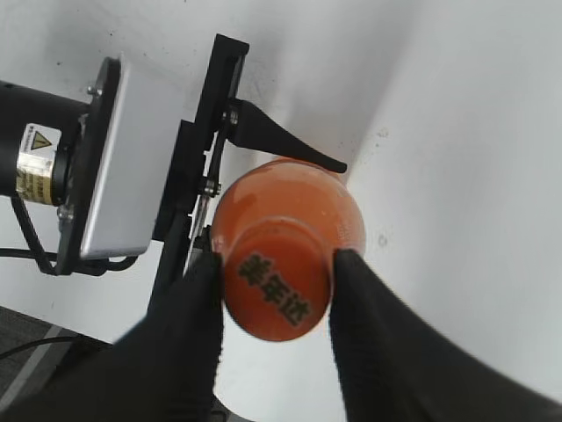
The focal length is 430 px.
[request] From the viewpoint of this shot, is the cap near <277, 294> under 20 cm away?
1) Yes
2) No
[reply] 1
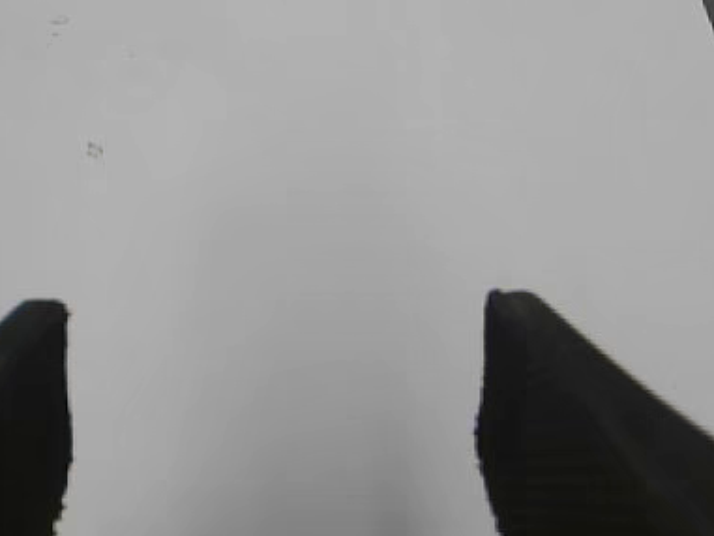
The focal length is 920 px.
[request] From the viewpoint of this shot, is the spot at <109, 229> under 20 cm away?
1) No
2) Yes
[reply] 1
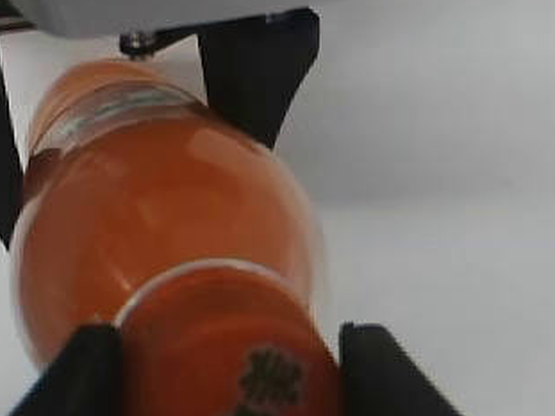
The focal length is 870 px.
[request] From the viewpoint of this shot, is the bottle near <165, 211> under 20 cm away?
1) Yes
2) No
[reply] 1
